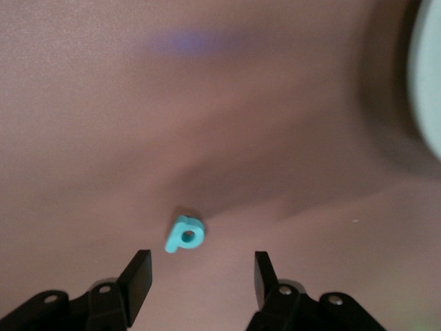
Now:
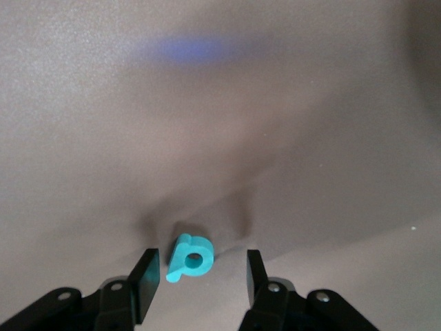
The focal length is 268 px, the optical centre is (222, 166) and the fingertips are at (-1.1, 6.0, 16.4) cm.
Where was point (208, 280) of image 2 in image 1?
[198, 251]
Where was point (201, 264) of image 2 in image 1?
[194, 239]
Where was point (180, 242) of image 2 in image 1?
[178, 221]
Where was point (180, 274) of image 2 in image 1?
[177, 247]
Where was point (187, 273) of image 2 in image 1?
[182, 246]
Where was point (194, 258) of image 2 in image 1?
[189, 234]
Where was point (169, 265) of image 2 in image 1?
[167, 239]
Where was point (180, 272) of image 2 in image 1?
[176, 245]
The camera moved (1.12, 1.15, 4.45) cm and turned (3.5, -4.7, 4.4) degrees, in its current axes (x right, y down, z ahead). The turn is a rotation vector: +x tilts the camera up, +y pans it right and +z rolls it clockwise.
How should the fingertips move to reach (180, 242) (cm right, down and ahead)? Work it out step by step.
Same point in image 1: (178, 221)
Lens distortion: small
Without the rotation = (178, 221) rotated by (-3.5, 4.7, -4.4) degrees = (205, 240)
Shift in x = 205 - 180 = 25 px
Pixels from centre = 205 - 222 = -17 px
Depth = (focal length × move right - pixels from centre × move ahead) / shift = (268 × 1.12 - (-17) × 4.45) / 25 = (300.16 - (-75.65)) / 25 = 375.81 / 25 = 15.0 cm
Right of the camera = (x - centre x) × depth / focal length = (180 - 222) × 15.0 / 268 = -2.4 cm
Down from the camera = (y - centre y) × depth / focal length = (242 - 166) × 15.0 / 268 = 4.3 cm
Offset = (right, down, depth) - fingertips = (-2.4, 4.3, 15.0) - (-1.1, 6.0, 16.4) = (-1.3, -1.7, -1.4) cm
Between the fingers? no
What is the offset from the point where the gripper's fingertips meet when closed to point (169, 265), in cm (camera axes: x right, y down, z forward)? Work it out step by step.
Same point in image 1: (167, 239)
Lens distortion: small
Without the rotation = (167, 239) rotated by (-3.5, 4.7, -4.4) degrees = (195, 259)
Shift in x = 195 - 169 = 26 px
Pixels from centre = 195 - 222 = -27 px
Depth = (focal length × move right - pixels from centre × move ahead) / shift = (268 × 1.12 - (-27) × 4.45) / 26 = (300.16 - (-120.15)) / 26 = 420.31 / 26 = 16.2 cm
Right of the camera = (x - centre x) × depth / focal length = (169 - 222) × 16.2 / 268 = -3.2 cm
Down from the camera = (y - centre y) × depth / focal length = (265 - 166) × 16.2 / 268 = 6.0 cm
Offset = (right, down, depth) - fingertips = (-3.2, 6.0, 16.2) - (-1.1, 6.0, 16.4) = (-2.1, 0.0, -0.2) cm
Between the fingers? maybe
